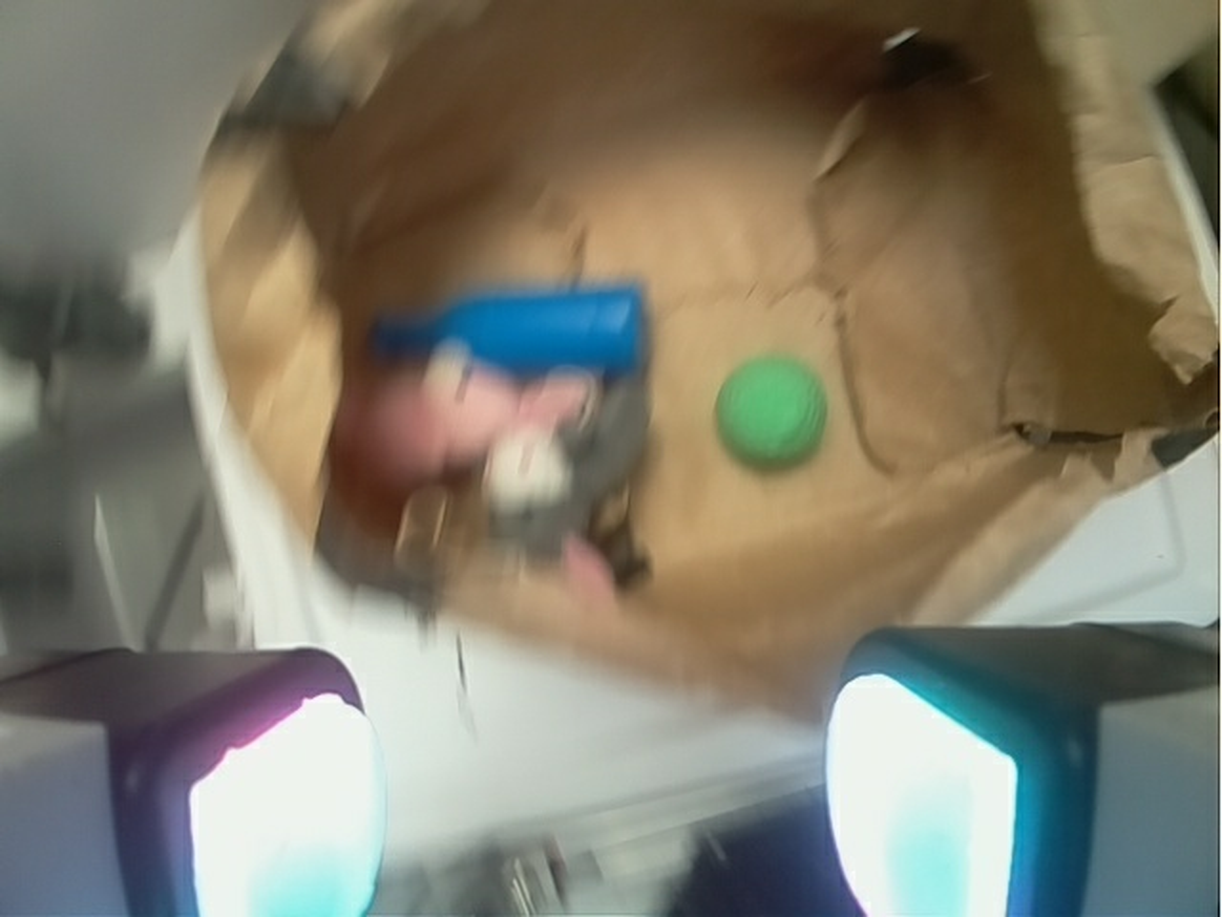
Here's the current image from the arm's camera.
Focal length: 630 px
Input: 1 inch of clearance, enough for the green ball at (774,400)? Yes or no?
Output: No.
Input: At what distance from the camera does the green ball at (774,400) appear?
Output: ~24.9 centimeters.
